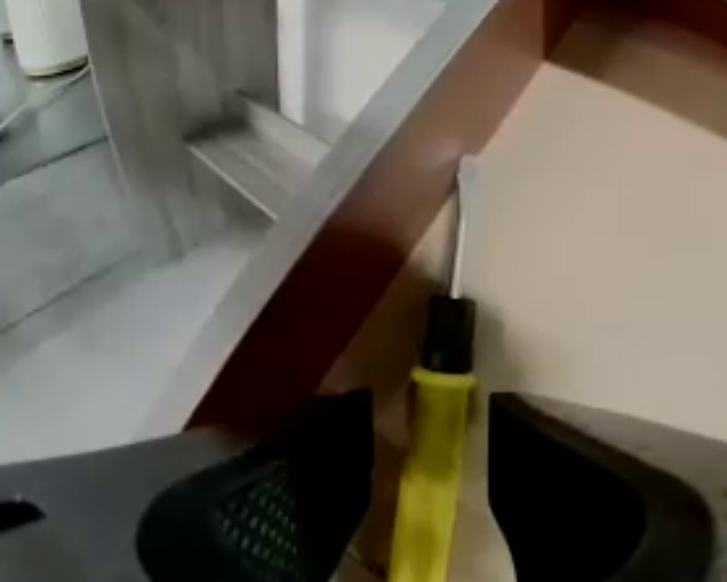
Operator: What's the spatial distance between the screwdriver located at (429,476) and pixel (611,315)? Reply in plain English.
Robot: Looks like 7.3 centimetres.
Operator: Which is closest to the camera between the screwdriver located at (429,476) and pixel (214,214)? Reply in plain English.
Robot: The screwdriver located at (429,476) is the nearer one.
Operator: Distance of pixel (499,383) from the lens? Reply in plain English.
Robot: It's about 11.6 centimetres away.
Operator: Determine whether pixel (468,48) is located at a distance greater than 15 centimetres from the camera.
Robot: no
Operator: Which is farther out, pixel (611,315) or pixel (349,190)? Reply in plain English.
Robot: I think pixel (611,315).
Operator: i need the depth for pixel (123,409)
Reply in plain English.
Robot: Somewhere near 68.2 centimetres.
